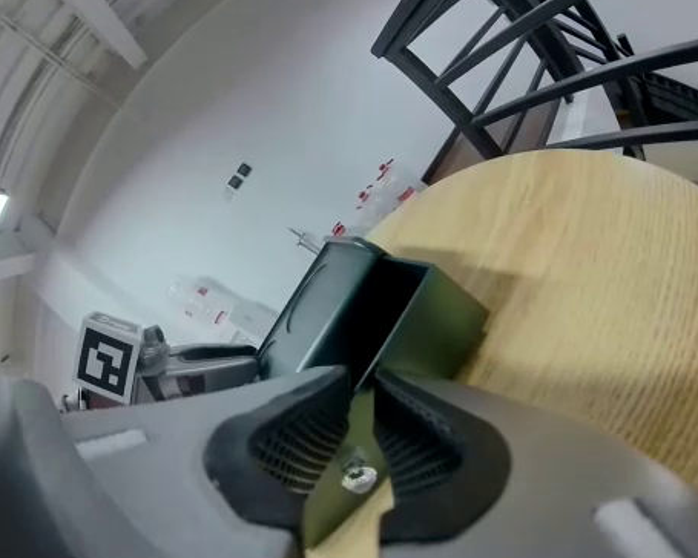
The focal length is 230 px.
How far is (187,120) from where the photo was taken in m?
1.323

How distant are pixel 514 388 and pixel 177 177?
206.5 centimetres

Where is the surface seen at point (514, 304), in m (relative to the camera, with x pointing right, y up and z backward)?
(0.102, -0.017, -0.125)

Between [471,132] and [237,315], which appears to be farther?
[237,315]

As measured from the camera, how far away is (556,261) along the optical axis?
111 mm

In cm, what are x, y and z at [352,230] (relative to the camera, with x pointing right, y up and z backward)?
(2.3, 36.8, -173.6)

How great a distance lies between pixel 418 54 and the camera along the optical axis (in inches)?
62.97

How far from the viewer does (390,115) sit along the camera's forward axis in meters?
1.699

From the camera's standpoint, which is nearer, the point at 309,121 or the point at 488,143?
the point at 488,143

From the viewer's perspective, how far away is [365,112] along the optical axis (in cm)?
164.7

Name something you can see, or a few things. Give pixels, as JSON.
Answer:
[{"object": "drawer", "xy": [408, 305]}]

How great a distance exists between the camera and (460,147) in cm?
176.5

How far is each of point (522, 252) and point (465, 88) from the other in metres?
2.766

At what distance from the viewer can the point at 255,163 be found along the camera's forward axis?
1.553m

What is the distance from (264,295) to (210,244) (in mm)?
569

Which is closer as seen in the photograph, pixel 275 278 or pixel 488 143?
pixel 488 143

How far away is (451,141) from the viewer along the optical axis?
189.7 centimetres

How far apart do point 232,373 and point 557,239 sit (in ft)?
0.975
